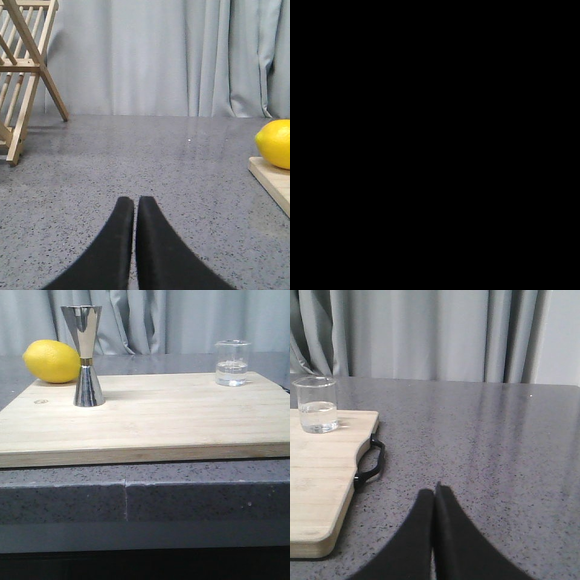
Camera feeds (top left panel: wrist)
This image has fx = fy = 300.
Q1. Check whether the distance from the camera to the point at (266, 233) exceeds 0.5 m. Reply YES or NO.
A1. NO.

